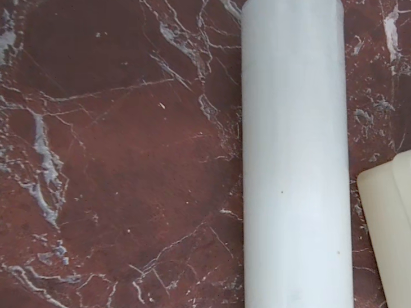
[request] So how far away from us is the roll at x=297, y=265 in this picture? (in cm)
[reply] Depth: 19.7 cm.
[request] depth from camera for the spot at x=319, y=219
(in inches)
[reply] Approximately 8.0 in.
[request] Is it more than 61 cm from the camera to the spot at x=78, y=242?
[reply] no
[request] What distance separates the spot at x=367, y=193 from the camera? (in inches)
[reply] 9.4 in, roughly.
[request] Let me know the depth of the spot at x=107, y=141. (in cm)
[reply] That's 26.3 cm.
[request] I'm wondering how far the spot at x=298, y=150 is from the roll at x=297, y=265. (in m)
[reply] My estimate is 0.060 m.
